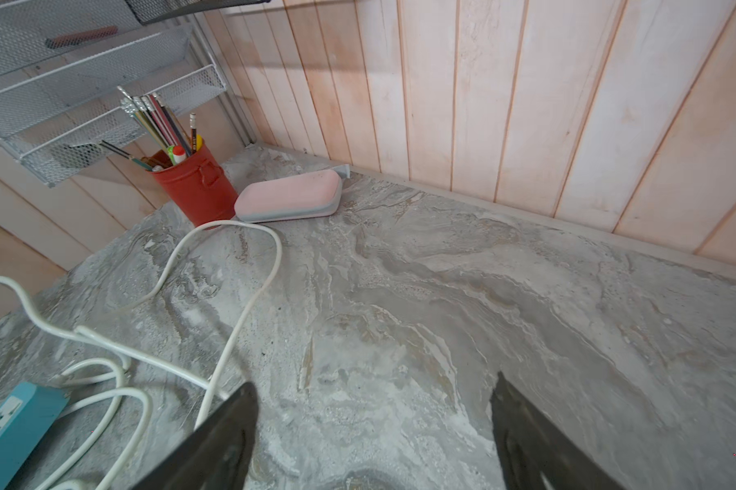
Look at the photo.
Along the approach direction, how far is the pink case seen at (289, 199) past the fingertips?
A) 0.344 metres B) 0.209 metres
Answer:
A
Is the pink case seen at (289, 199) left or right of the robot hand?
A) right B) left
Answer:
B
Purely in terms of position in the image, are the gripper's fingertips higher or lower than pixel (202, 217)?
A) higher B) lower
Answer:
B
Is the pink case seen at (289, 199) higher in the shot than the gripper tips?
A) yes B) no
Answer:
A
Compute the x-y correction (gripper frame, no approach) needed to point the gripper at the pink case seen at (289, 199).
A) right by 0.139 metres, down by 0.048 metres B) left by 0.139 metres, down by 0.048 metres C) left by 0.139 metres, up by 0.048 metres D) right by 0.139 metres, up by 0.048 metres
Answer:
B
